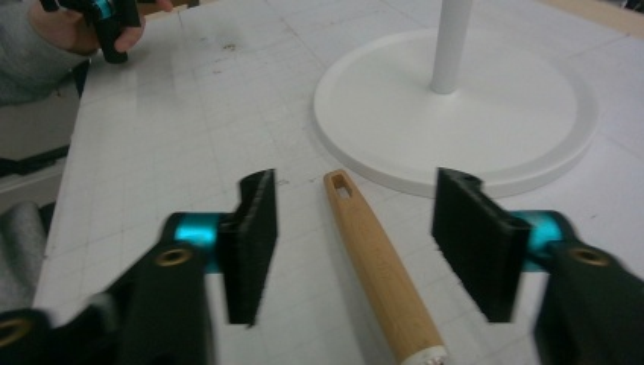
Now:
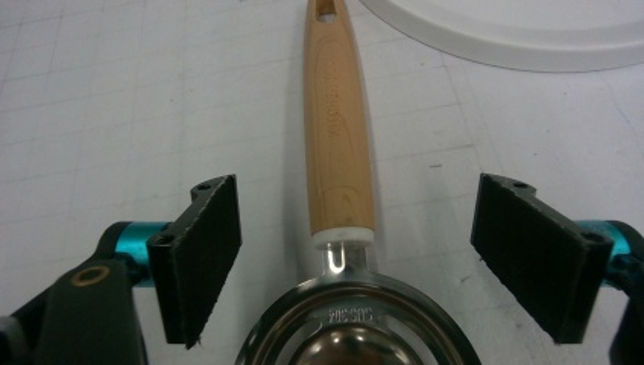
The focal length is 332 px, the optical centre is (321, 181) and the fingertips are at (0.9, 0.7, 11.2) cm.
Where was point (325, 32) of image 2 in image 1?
[350, 204]
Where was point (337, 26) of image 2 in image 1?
[356, 198]
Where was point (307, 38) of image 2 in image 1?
[336, 209]
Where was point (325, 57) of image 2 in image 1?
[358, 222]
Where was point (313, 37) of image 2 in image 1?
[342, 209]
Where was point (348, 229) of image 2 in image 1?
[428, 350]
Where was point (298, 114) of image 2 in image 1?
[344, 268]
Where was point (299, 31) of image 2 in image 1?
[324, 203]
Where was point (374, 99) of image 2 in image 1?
[396, 243]
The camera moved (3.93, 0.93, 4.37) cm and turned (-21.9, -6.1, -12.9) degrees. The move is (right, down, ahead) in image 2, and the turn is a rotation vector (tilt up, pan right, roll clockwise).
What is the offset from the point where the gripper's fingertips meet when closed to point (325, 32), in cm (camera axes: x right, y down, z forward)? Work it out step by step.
Match in image 1: (350, 204)
Lens distortion: small
Without the rotation = (350, 204) rotated by (21.9, 6.1, 12.9) degrees = (397, 85)
Parallax in x = 397 - 325 = 72 px
Pixels from centre = 397 - 321 = 76 px
Depth = (focal length * move right - pixels from centre * move ahead) / parallax = (332 * 3.93 - 76 * 4.37) / 72 = (1304.76 - 332.12) / 72 = 972.64 / 72 = 13.5 cm
Right of the camera = (x - centre x) * depth / focal length = (325 - 321) * 13.5 / 332 = 0.2 cm
Down from the camera = (y - centre y) * depth / focal length = (32 - 181) * 13.5 / 332 = -6.1 cm
Offset = (right, down, depth) - fingertips = (0.2, -6.1, 13.5) - (0.9, 0.7, 11.2) = (-0.7, -6.8, 2.3) cm
Would the fingertips close on that exact spot? no
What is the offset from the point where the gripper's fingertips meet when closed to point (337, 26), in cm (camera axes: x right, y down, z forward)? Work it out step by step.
Match in image 1: (356, 198)
Lens distortion: small
Without the rotation = (356, 198) rotated by (21.9, 6.1, 12.9) degrees = (405, 80)
Parallax in x = 405 - 337 = 68 px
Pixels from centre = 405 - 321 = 84 px
Depth = (focal length * move right - pixels from centre * move ahead) / parallax = (332 * 3.93 - 84 * 4.37) / 68 = (1304.76 - 367.08) / 68 = 937.68 / 68 = 13.8 cm
Right of the camera = (x - centre x) * depth / focal length = (337 - 321) * 13.8 / 332 = 0.7 cm
Down from the camera = (y - centre y) * depth / focal length = (26 - 181) * 13.8 / 332 = -6.4 cm
Offset = (right, down, depth) - fingertips = (0.7, -6.4, 13.8) - (0.9, 0.7, 11.2) = (-0.2, -7.1, 2.6) cm
Would the fingertips close on that exact spot? no
